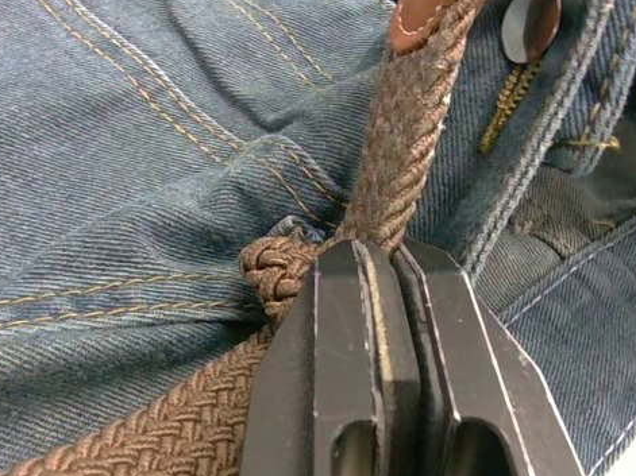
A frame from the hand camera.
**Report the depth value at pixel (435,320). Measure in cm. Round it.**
As far as I can tell, pixel (435,320) is 6 centimetres from the camera.

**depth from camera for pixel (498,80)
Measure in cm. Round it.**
Pixel (498,80) sits 11 centimetres from the camera.

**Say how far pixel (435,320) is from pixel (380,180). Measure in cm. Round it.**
The 3D distance between pixel (435,320) and pixel (380,180) comes to 3 centimetres.

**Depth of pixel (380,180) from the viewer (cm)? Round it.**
The z-distance from the camera to pixel (380,180) is 9 centimetres.

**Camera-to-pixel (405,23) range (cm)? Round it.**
Pixel (405,23) has a depth from the camera of 9 centimetres.

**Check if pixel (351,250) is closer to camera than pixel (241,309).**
Yep.

